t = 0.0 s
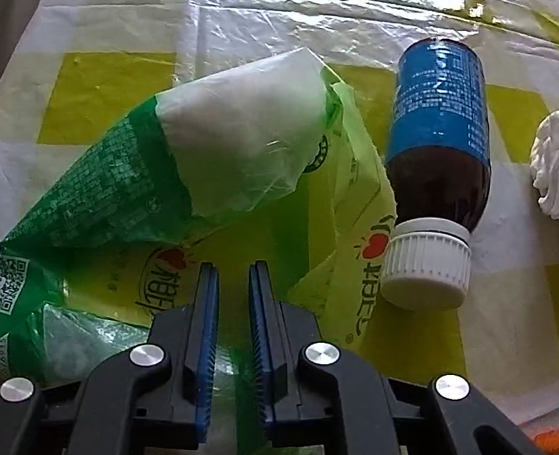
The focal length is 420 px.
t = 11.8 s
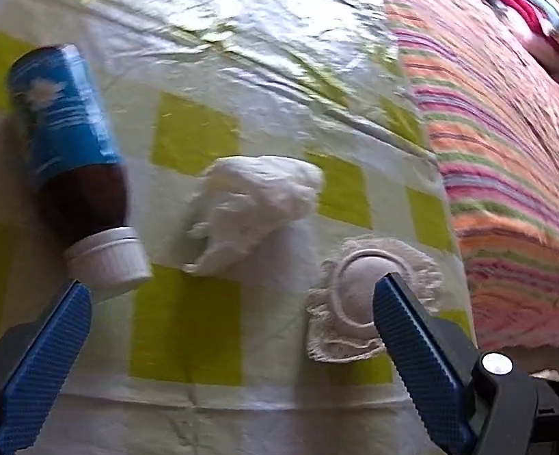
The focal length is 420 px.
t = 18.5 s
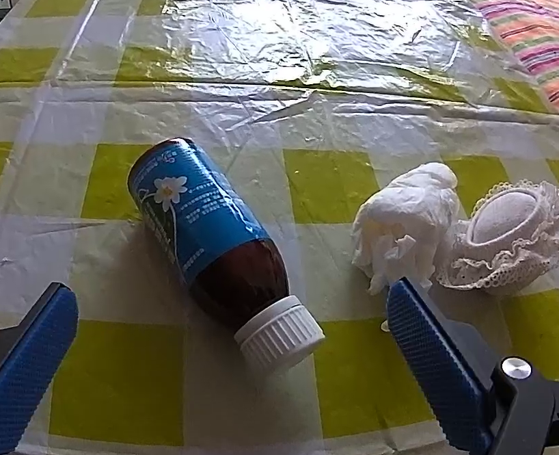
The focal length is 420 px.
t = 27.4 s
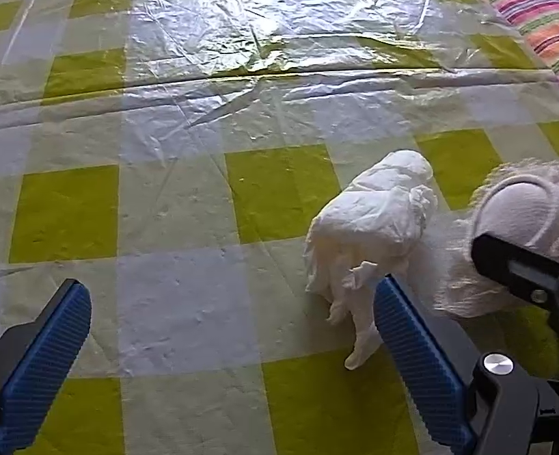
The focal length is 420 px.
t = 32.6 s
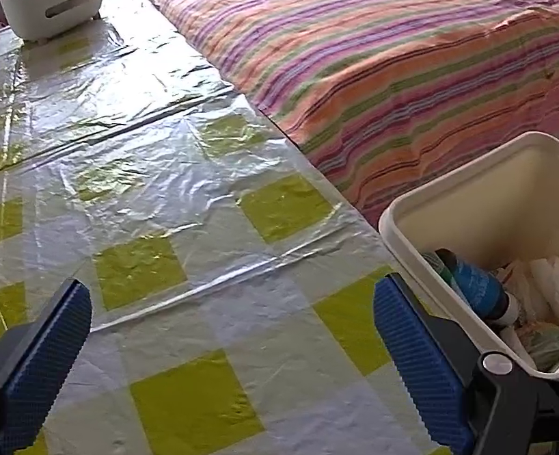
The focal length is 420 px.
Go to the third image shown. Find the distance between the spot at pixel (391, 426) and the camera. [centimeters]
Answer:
Looks like 17.1 centimeters.
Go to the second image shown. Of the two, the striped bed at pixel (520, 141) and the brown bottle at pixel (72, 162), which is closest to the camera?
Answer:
The brown bottle, it seems.
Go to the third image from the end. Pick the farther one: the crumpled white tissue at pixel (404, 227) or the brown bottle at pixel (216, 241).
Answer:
My answer is the crumpled white tissue.
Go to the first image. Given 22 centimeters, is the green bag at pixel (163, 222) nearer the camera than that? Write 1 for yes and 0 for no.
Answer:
1
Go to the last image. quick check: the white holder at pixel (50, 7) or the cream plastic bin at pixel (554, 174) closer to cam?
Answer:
The cream plastic bin is nearer.
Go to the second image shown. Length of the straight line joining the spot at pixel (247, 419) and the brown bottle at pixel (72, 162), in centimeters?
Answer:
14.2 centimeters or so.
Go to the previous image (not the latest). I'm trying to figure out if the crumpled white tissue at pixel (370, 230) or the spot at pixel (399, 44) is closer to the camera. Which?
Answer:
That would be the crumpled white tissue at pixel (370, 230).
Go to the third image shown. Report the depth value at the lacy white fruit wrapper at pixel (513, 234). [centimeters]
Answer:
Roughly 18.8 centimeters.
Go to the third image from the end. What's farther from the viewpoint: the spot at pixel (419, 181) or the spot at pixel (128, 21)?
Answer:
Looks like the spot at pixel (128, 21).
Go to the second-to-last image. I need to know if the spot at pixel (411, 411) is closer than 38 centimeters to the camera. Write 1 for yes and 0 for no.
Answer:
1
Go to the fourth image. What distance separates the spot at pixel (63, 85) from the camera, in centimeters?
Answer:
Looks like 24.1 centimeters.
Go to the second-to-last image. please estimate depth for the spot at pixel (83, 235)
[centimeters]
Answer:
It's 18.7 centimeters away.
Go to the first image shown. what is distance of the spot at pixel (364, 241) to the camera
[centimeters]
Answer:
I'd say 11.1 centimeters.
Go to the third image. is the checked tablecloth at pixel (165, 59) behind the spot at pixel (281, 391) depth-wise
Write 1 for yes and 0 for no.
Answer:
1
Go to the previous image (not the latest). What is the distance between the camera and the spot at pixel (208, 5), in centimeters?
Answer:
Approximately 30.4 centimeters.
